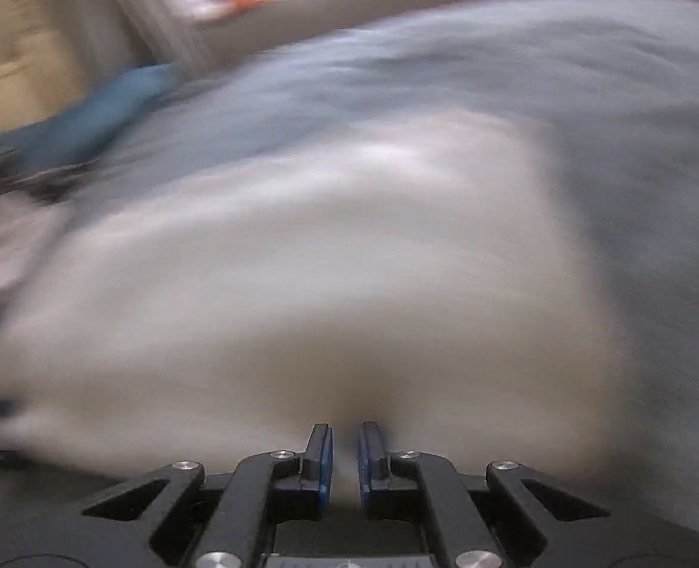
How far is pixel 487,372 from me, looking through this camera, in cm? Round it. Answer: 16 cm
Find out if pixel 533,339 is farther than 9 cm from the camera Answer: yes
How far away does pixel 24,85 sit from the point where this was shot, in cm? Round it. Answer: 118 cm
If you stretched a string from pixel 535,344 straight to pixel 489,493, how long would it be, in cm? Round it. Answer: 9 cm
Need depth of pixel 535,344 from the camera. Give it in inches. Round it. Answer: 6 in
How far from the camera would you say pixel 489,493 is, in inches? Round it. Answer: 3 in
